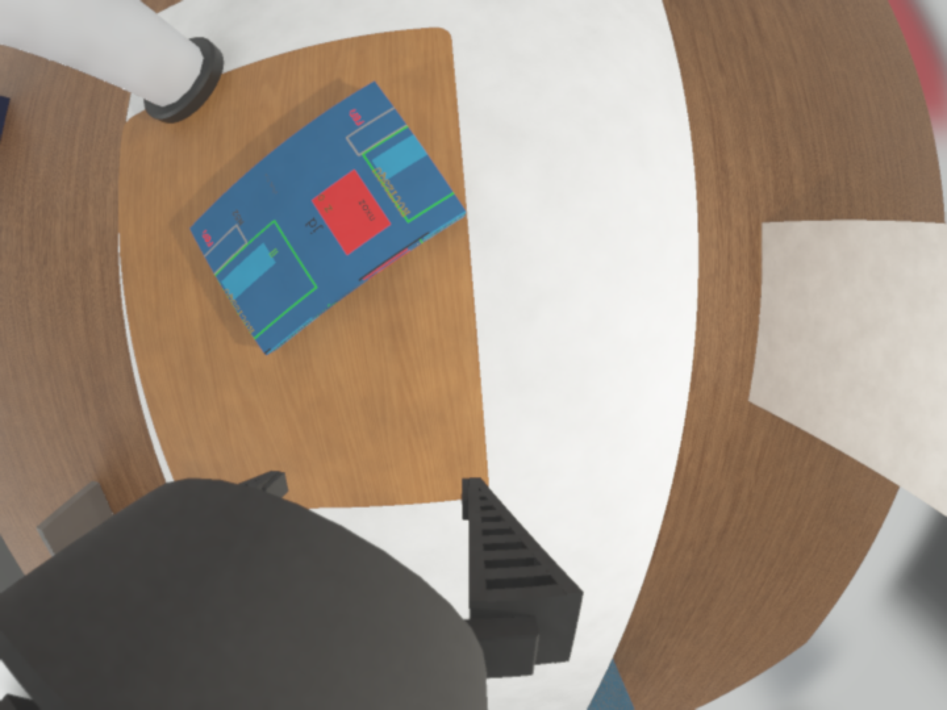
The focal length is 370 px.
Looking down the gripper's axis, how far ahead of the tips is the book, in centimeters? Just the number. 12.9
Give the along-axis distance from the fingertip plane to point (x=492, y=69). Answer in centimeters. Just the number. 14.7
Estimate how far the book sits to the left or right of the gripper tips. Answer in centimeters. 6.7 to the left
Gripper-to-point (x=274, y=376) alignment offset, please. Answer in centimeters. 13.0 to the left, 1.1 up
What horizontal-and-vertical displacement aligns the gripper with point (x=492, y=69), in centimeters? 5.6 to the right, 26.9 up
how far sideways is point (x=226, y=221) from the tool tip
Answer in centimeters. 15.1 to the left
How far ahead of your fingertips is point (x=274, y=376), counting only the way the gripper faces, in centimeters? Just the number. 16.2
Can you tell how far point (x=226, y=221) is from the camera, in centimeters? Just the number. 22.9
